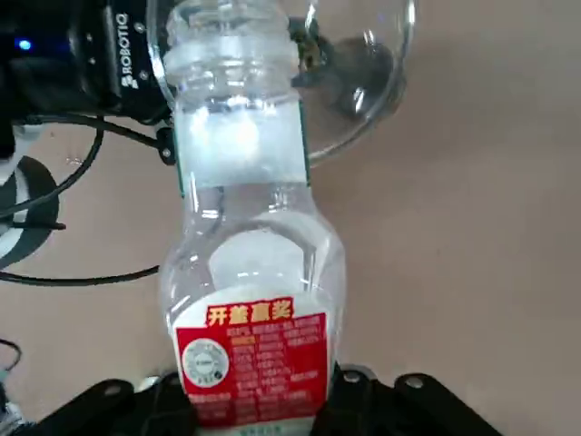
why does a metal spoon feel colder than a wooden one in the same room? Metal conducts heat away from your hand faster than wood does.
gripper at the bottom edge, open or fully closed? Partly open, fingers either side of the bottle
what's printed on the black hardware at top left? It has the word ROBOTIQ in white letters.
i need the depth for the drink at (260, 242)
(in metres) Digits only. 0.098
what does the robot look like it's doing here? Handling a plastic bottle
